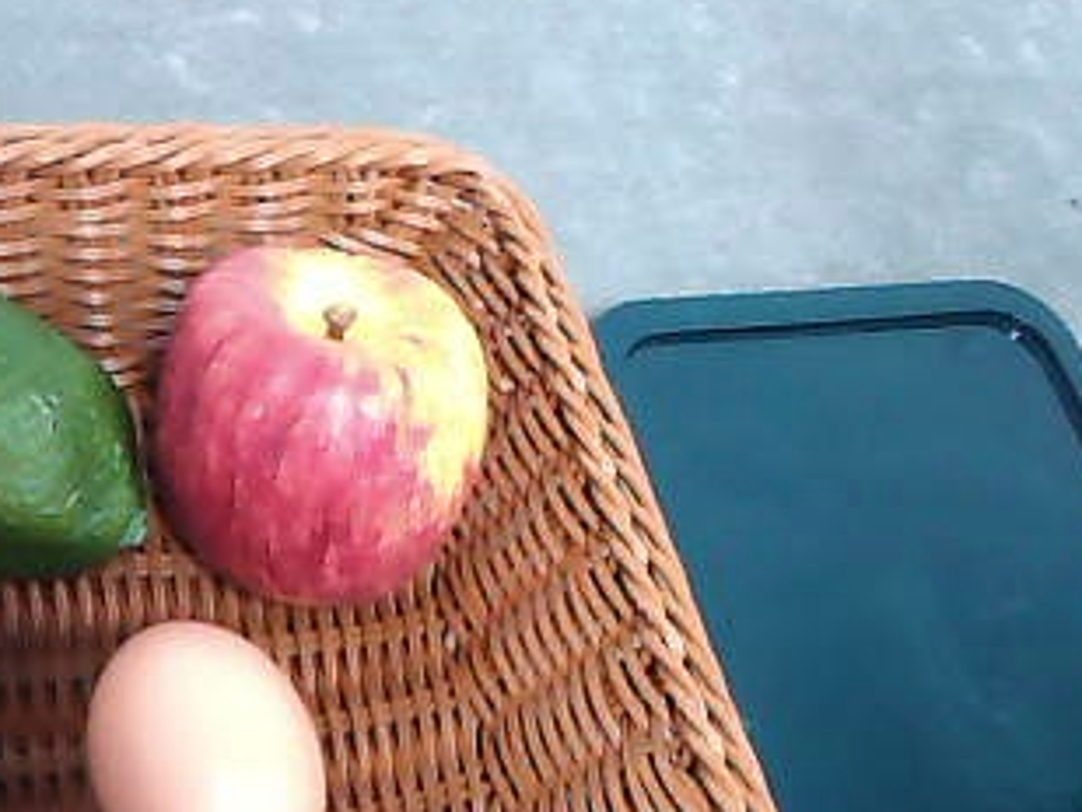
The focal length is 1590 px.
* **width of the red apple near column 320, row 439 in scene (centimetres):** 6.6
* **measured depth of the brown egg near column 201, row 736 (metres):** 0.301
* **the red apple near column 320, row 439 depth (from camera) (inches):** 12.3
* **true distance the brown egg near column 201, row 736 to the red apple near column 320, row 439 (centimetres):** 6.2
